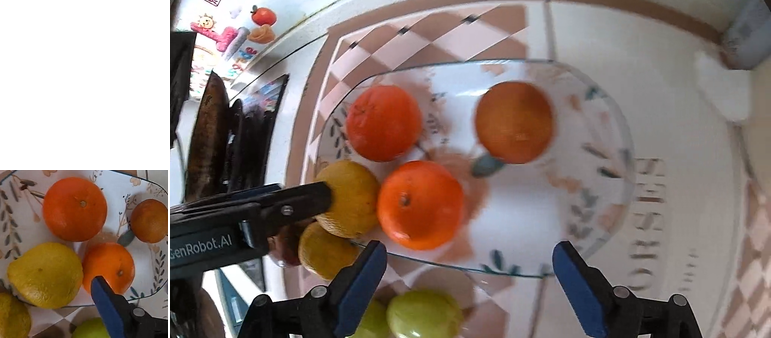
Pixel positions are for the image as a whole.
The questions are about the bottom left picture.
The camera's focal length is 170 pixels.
is point x=108, y=240 nearer to camera compared to point x=66, y=262
Write 1 for yes and 0 for no.
Answer: 0
Farther one, the big yellow citrus seen at x=45, y=275 or the floral plate seen at x=5, y=215?
Answer: The floral plate.
Quick one: the yellow-green citrus seen at x=5, y=318 nearer the lens than point x=108, y=176? Write 1 for yes and 0 for no.
Answer: 1
